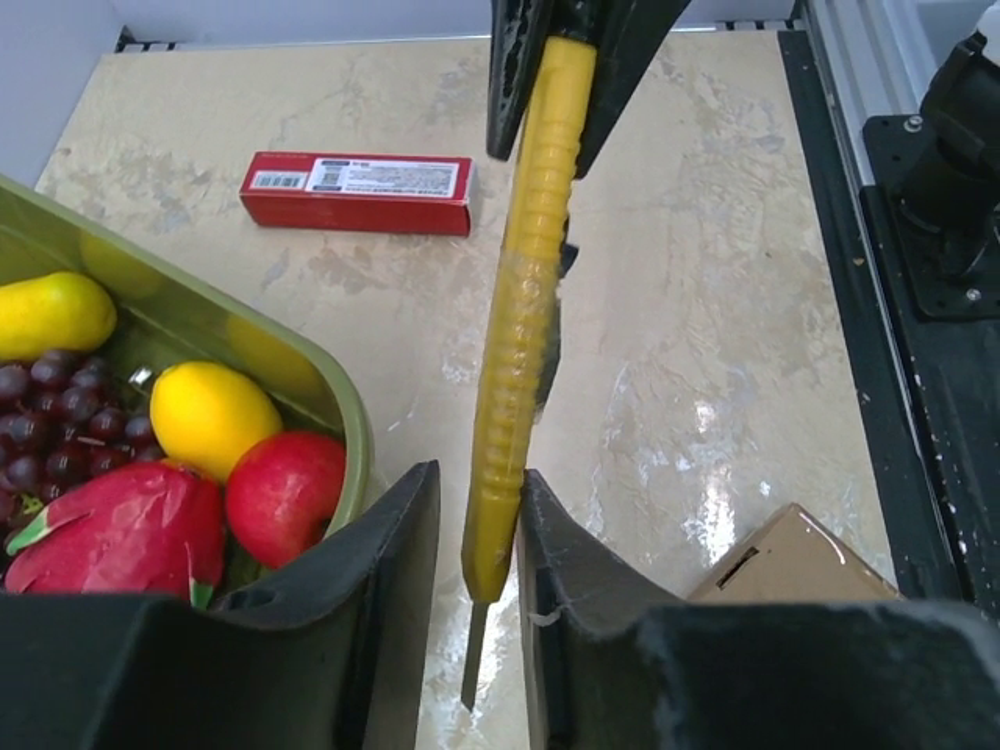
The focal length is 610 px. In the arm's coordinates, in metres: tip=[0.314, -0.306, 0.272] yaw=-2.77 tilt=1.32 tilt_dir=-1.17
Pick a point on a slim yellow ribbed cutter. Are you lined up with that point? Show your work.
Slim yellow ribbed cutter: pixel (522, 308)
Where the gripper would land if it went straight down: (540, 610)
Error right in the image ≈ 0.017 m (measured parallel to the ground, though from here the point appears left of the landing spot)
Error up in the image ≈ 0.015 m
Image right, in the arm's axes = (cos(yaw), sin(yaw)) = (cos(-2.77), sin(-2.77)) = (-0.932, -0.363)
Image up, in the arm's axes = (-sin(yaw), cos(yaw)) = (0.363, -0.932)
Move = error right × image right + error up × image up = 0.017 × (-0.932, -0.363) + 0.015 × (0.363, -0.932) = (-0.010, -0.020) m
Target = tip + move = (0.314, -0.306) + (-0.010, -0.020) = (0.304, -0.326) m
Length of the move = √((-0.010)² + (-0.020)²) = 0.022 m
Lined up (within 0.02 m)? 0.022 ≥ 0.02, so no
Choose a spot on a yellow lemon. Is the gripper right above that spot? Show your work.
Yellow lemon: pixel (210, 413)
Where the gripper would land if it went straight down: (540, 610)
Error right in the image ≈ -0.178 m
Error up in the image ≈ 0.096 m
Image right, in the arm's axes = (cos(yaw), sin(yaw)) = (cos(-2.77), sin(-2.77)) = (-0.932, -0.363)
Image up, in the arm's axes = (-sin(yaw), cos(yaw)) = (0.363, -0.932)
Move = error right × image right + error up × image up = -0.178 × (-0.932, -0.363) + 0.096 × (0.363, -0.932) = (0.201, -0.025) m
Target = tip + move = (0.314, -0.306) + (0.201, -0.025) = (0.515, -0.331) m
Length of the move = √(0.201² + (-0.025)²) = 0.203 m
Lined up (within 0.02 m)? 0.203 ≥ 0.02, so no
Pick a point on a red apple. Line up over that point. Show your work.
Red apple: pixel (283, 488)
Where the gripper would land if it went straight down: (540, 610)
Error right in the image ≈ -0.125 m
Error up in the image ≈ 0.049 m
Image right, in the arm's axes = (cos(yaw), sin(yaw)) = (cos(-2.77), sin(-2.77)) = (-0.932, -0.363)
Image up, in the arm's axes = (-sin(yaw), cos(yaw)) = (0.363, -0.932)
Move = error right × image right + error up × image up = -0.125 × (-0.932, -0.363) + 0.049 × (0.363, -0.932) = (0.134, 0.000) m
Target = tip + move = (0.314, -0.306) + (0.134, 0.000) = (0.448, -0.306) m
Length of the move = √(0.134² + 0.000²) = 0.134 m
Lined up before the move (within 0.02 m)? 0.134 ≥ 0.02, so no
